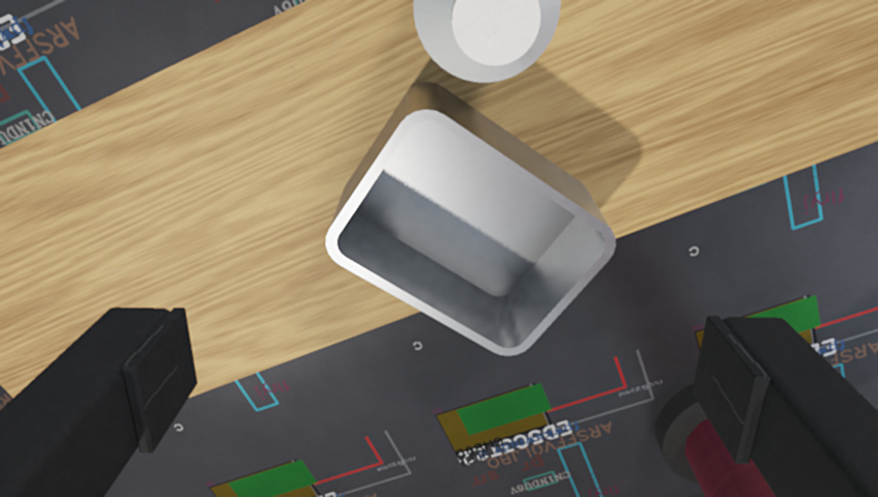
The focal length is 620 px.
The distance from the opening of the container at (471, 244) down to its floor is 5.7 centimeters.
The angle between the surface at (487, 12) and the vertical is 90 degrees.
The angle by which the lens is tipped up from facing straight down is 27 degrees.
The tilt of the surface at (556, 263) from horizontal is 90 degrees.
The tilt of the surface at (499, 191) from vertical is 90 degrees.
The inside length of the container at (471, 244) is 12.2 centimeters.
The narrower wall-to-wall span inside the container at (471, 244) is 8.7 centimeters.
